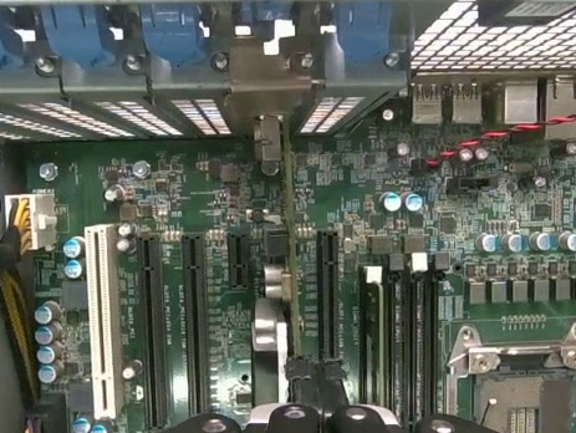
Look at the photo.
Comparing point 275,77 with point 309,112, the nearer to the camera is point 275,77.
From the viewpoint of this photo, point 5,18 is 10.4 centimeters away.
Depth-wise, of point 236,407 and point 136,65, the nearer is point 136,65.
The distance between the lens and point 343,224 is 22.9 centimeters.
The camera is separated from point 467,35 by 15.0 centimeters.
